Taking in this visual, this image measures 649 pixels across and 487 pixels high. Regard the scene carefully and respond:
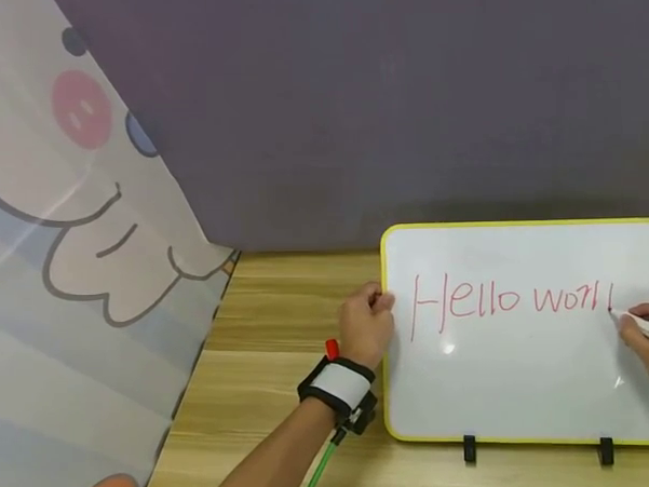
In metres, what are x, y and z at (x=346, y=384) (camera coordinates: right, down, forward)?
(0.022, 0.148, 0.472)

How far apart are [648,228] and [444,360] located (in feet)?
0.942

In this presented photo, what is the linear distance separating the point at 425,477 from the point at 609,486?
20.5cm

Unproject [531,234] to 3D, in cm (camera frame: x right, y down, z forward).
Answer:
(23.8, -1.0, 53.0)

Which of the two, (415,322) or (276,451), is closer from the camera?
(276,451)

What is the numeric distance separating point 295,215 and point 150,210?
18.3 cm

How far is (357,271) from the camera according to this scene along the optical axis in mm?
793

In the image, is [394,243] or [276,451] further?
[394,243]

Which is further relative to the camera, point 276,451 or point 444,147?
point 444,147

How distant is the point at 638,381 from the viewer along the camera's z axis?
0.495 meters

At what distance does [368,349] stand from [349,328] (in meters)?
0.033

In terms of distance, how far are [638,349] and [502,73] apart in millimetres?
374

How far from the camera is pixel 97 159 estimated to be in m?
0.567

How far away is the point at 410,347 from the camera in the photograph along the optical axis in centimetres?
57.1

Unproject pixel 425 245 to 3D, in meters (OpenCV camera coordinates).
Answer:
(0.118, 0.003, 0.563)

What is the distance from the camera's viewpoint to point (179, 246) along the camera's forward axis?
2.280 ft

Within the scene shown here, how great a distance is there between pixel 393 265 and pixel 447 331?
10.8 centimetres

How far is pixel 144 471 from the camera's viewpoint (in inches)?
25.12

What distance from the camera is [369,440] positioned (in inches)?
23.38

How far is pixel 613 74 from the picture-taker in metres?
0.539

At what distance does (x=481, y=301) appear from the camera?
1.790 feet
